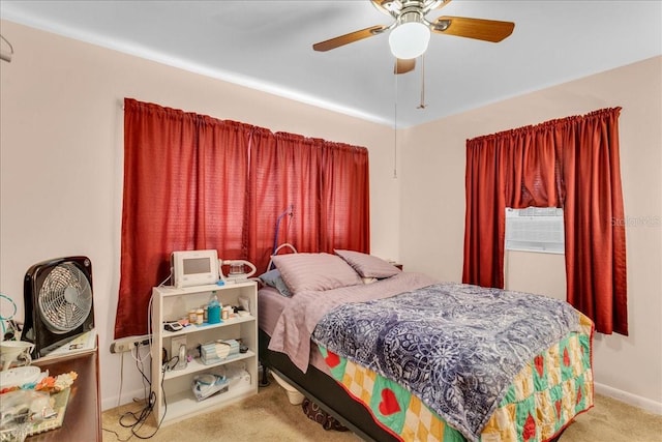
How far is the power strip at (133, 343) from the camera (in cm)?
231.8
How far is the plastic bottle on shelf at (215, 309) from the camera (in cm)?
235.9
